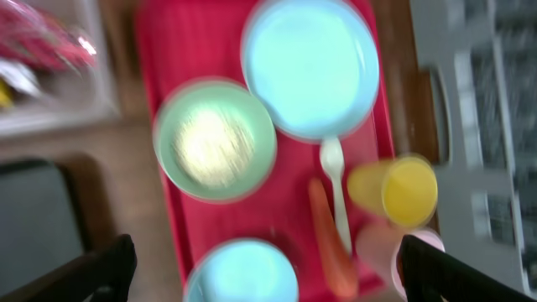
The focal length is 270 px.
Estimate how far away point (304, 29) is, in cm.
34.9
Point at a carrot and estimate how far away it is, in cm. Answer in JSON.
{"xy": [336, 261], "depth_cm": 32.9}
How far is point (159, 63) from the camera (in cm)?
30.2
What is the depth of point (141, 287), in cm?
29.8
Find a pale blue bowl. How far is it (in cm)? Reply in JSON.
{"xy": [245, 273], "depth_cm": 32.4}
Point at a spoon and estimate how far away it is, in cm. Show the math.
Pixel: (332, 160)
Edge pixels: (330, 139), (339, 235)
Span in the image = √((339 − 330)² + (235 − 139)²) = 96 px
Physical span ≈ 12.5 cm
Distance = focal length × physical span / span in the image = 270 × 12.5 / 96 = 35.2 cm
